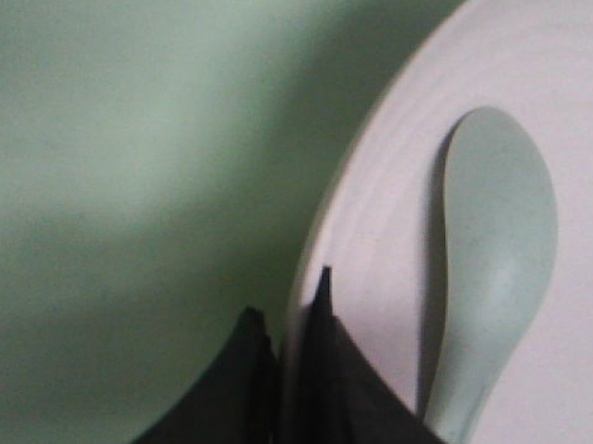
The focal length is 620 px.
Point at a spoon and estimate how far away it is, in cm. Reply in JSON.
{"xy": [499, 186], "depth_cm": 16.6}
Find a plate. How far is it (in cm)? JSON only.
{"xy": [579, 40], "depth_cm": 17.7}
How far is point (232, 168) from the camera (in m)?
0.165
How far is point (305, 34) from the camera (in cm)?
18.2
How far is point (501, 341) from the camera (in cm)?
17.0
